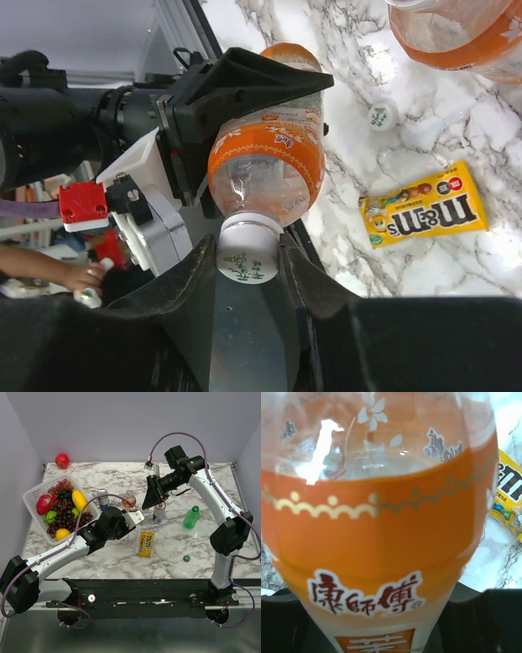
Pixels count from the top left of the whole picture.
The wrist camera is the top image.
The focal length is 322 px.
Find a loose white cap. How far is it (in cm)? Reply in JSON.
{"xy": [382, 114], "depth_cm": 33.8}
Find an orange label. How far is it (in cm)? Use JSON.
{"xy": [267, 140], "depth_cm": 16.7}
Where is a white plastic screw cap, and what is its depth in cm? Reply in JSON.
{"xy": [246, 256], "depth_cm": 13.3}
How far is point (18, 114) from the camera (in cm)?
18.2
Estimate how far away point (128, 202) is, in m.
0.146
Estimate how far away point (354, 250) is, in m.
0.406
